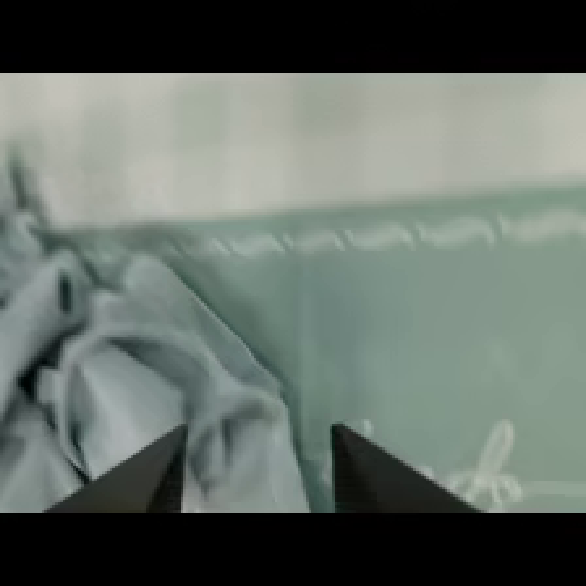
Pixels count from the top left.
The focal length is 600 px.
- From where this photo was taken, how far away is the spot at pixel <205, 142>? Measure in m. Leave out the unit.
= 0.331
- What is the distance between the spot at pixel <210, 134> and the spot at pixel <69, 137>, measured point to point? Measure in m. Leave out the unit.
= 0.116
- Does the camera see the spot at pixel <289, 247> at a greater distance than the spot at pixel <69, 137>?
= No.
